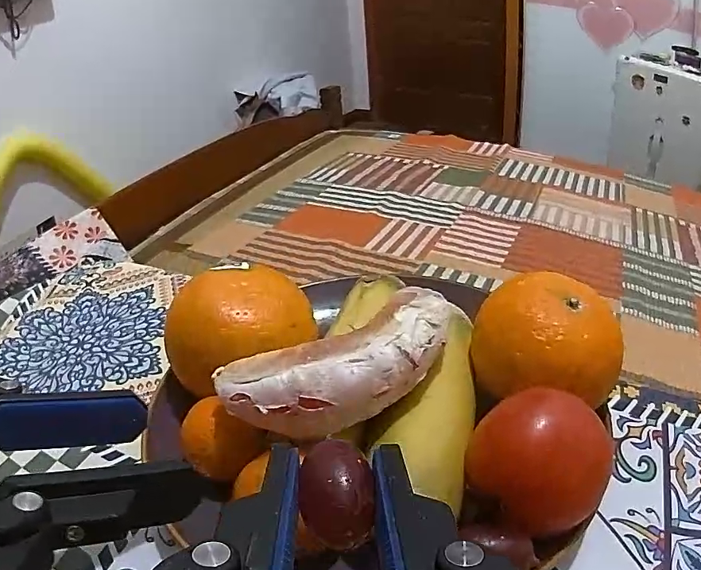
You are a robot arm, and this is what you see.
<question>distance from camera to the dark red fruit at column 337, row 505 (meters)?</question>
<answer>~0.101 meters</answer>
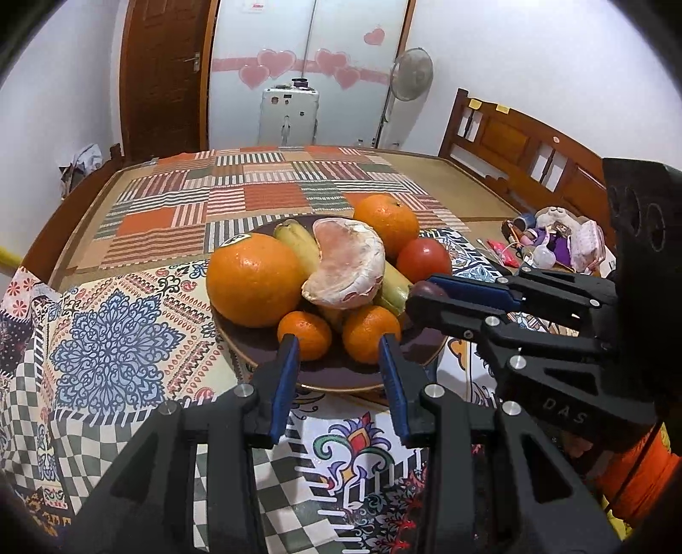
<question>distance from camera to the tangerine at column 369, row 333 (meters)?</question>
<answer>~0.148 meters</answer>
